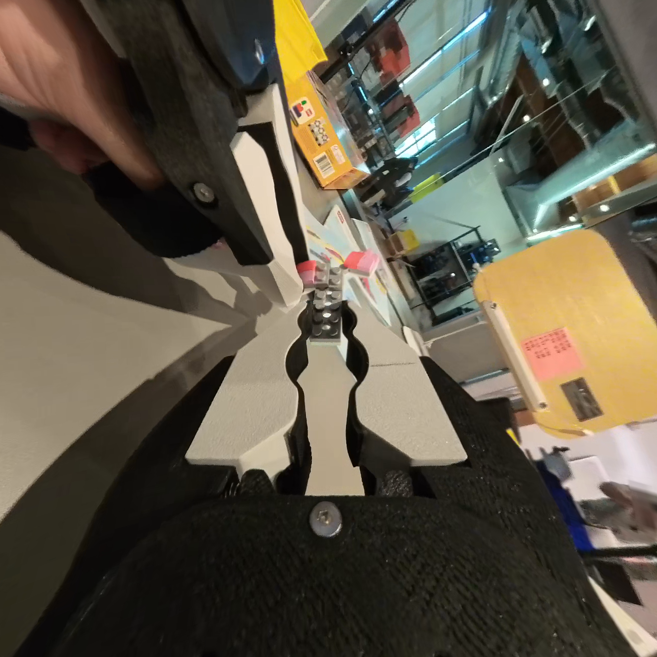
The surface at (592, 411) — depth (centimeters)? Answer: From the lens, the surface at (592, 411) is about 47.7 centimeters away.
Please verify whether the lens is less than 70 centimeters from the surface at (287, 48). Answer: yes
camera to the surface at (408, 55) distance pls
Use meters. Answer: The distance between the lens and the surface at (408, 55) is 3.220 meters.
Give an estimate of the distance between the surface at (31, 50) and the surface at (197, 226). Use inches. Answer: The estimated distance from the surface at (197, 226) to the surface at (31, 50) is 1.9 inches.
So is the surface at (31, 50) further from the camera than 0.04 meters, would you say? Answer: yes
